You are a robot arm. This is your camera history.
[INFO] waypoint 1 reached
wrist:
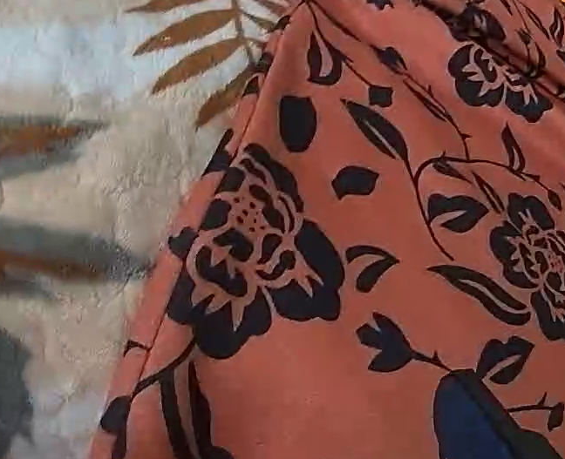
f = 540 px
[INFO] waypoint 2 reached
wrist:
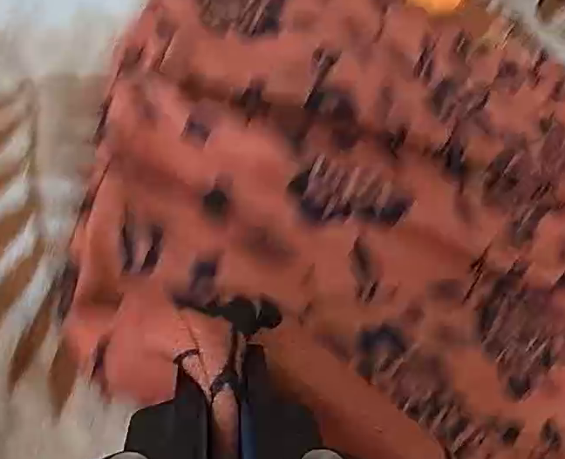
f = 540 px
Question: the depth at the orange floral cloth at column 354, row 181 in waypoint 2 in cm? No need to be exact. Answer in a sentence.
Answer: Along the camera's viewing axis, the orange floral cloth at column 354, row 181 in waypoint 2 is 26 centimetres out.

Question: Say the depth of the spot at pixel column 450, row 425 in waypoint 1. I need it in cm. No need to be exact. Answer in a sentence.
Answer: The depth of the spot at pixel column 450, row 425 in waypoint 1 is 10 centimetres.

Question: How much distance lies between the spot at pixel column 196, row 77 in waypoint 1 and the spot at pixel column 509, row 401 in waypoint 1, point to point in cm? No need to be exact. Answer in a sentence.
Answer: The real-world distance between the spot at pixel column 196, row 77 in waypoint 1 and the spot at pixel column 509, row 401 in waypoint 1 is approximately 17 centimetres.

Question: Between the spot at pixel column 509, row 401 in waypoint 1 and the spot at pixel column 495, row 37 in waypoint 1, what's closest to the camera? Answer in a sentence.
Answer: In the comparison between the spot at pixel column 509, row 401 in waypoint 1 and the spot at pixel column 495, row 37 in waypoint 1, the closer to the camera is the spot at pixel column 509, row 401 in waypoint 1.

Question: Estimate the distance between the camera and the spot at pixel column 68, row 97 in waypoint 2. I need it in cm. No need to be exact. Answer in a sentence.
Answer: The distance between the lens and the spot at pixel column 68, row 97 in waypoint 2 is 22 centimetres.

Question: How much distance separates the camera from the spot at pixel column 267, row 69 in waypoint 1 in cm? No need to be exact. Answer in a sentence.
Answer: The camera sees the spot at pixel column 267, row 69 in waypoint 1 at a depth of 20 centimetres.

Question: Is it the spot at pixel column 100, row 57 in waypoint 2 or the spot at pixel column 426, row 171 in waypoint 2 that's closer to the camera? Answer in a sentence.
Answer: The spot at pixel column 100, row 57 in waypoint 2 and the spot at pixel column 426, row 171 in waypoint 2 differ in depth, and the closer of them is the spot at pixel column 100, row 57 in waypoint 2.

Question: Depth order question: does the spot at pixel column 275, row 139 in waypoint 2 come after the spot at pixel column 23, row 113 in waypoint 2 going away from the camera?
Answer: Yes.

